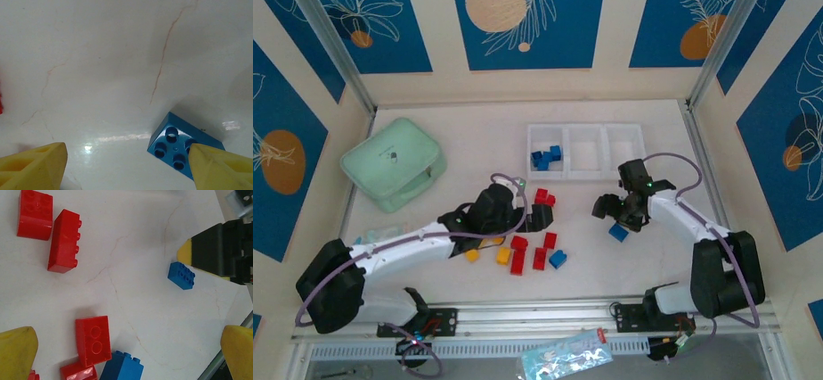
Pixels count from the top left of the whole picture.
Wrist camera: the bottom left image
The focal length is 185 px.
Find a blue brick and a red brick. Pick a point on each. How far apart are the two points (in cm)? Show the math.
Blue brick: pixel (123, 368), depth ≈ 20.1 cm
Red brick: pixel (92, 340), depth ≈ 19.7 cm
Difference in the image plane ≈ 4.6 cm
Depth difference = 20.1 - 19.7 = 0.4 cm
Distance = sqrt(difference in the image plane^2 + depth difference^2) = sqrt(4.6^2 + 0.4^2) = 4.6 cm
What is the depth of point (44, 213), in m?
0.195
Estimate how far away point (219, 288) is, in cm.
43.1
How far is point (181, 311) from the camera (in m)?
0.330
